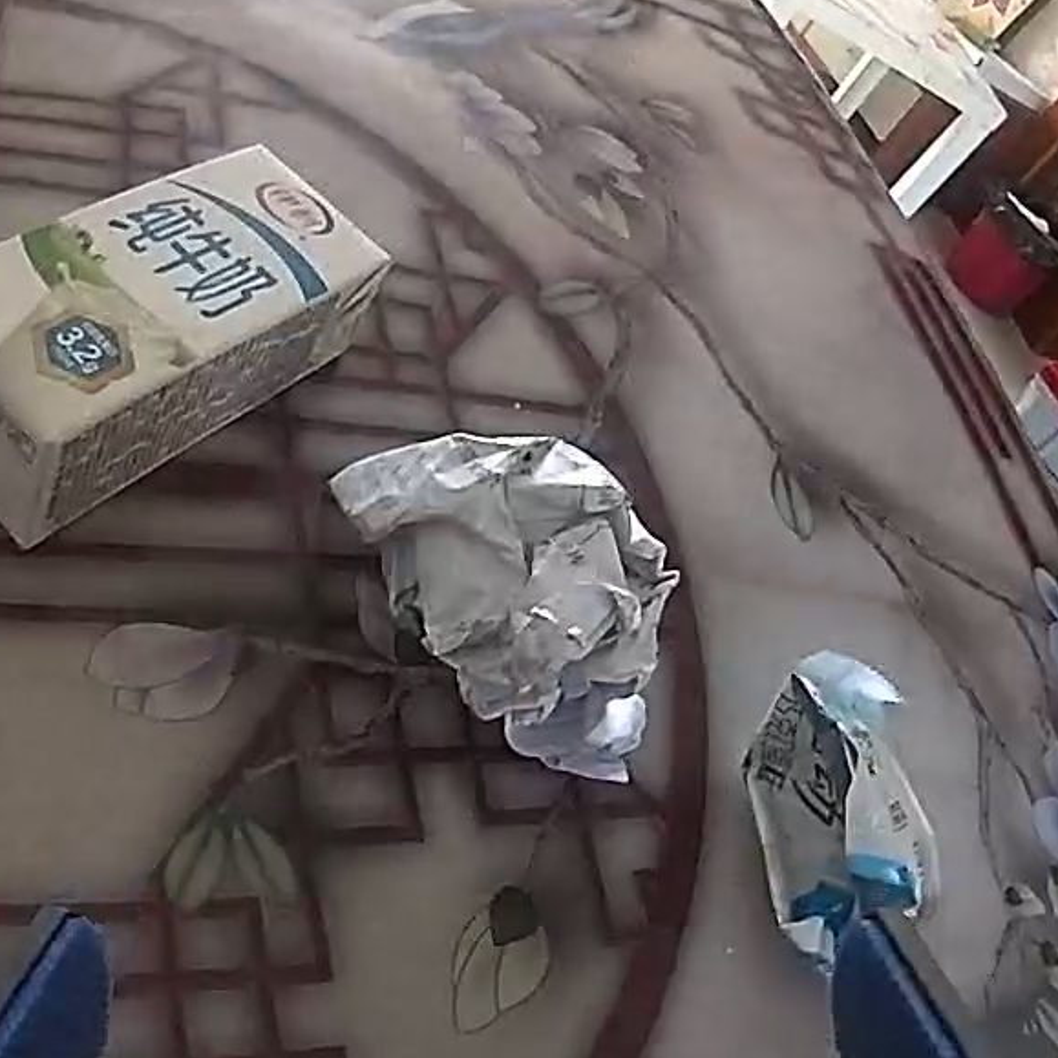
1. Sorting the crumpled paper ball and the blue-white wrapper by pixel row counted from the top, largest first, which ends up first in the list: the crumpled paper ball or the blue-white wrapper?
the blue-white wrapper
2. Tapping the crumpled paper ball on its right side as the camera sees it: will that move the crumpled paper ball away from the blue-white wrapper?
yes
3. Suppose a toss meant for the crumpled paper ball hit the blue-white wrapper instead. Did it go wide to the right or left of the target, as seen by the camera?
right
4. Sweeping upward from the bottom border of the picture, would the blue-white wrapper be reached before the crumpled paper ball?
yes
